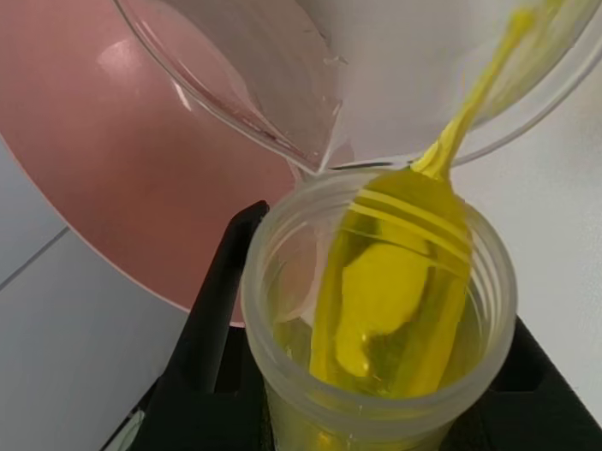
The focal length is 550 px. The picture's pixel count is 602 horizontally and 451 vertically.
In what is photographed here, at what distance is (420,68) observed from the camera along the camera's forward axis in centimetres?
19.9

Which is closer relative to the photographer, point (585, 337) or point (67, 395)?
point (585, 337)

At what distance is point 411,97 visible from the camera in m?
0.21

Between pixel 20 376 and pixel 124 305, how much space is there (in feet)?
0.40

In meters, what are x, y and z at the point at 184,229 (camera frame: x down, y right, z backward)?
(0.002, -0.054, -0.256)

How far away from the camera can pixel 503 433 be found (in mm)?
70

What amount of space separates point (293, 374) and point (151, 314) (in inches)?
21.20

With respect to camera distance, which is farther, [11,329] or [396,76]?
[11,329]

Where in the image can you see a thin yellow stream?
[479,92]

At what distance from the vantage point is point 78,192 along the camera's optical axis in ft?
0.80

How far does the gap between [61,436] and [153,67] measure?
1.379ft

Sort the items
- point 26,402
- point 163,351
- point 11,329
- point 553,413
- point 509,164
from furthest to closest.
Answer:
point 163,351
point 26,402
point 11,329
point 509,164
point 553,413

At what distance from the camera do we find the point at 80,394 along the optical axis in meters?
0.52

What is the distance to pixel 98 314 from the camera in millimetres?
483

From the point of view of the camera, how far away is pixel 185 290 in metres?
0.24

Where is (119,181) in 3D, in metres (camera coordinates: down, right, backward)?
(-0.020, -0.084, -0.254)

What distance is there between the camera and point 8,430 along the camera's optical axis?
431 millimetres

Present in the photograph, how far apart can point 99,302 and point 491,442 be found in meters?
0.46
